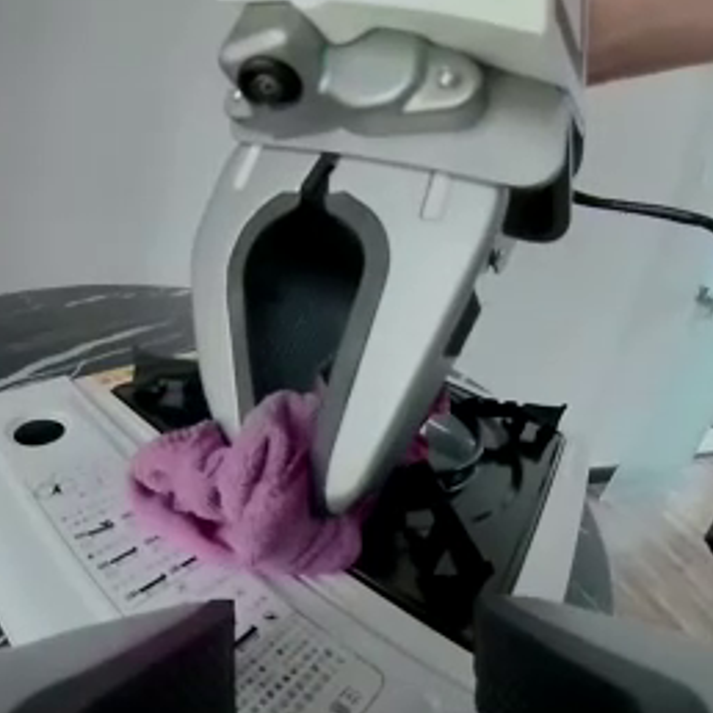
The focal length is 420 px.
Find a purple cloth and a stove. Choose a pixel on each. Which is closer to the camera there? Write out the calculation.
Purple cloth: pixel (236, 504), depth ≈ 12.1 cm
Stove: pixel (482, 460), depth ≈ 23.2 cm
Comparison: 12.1 < 23.2
Answer: purple cloth
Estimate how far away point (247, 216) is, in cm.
13.4
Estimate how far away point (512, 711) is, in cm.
6.7
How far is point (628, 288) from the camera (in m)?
1.416
